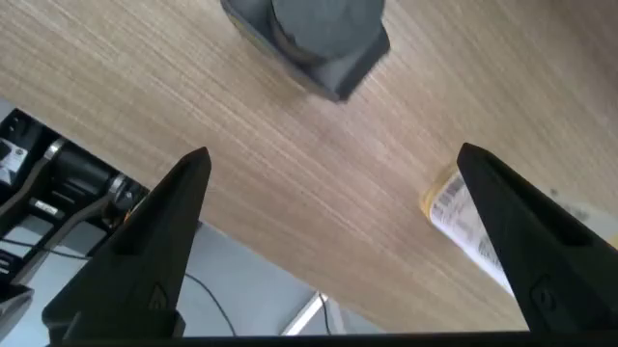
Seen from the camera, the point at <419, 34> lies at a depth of 216 millimeters.
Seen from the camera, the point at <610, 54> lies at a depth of 240 millimeters.
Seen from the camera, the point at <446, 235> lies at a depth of 258 millimeters.
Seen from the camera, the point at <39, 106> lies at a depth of 195 millimeters.
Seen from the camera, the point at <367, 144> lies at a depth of 231 millimeters.
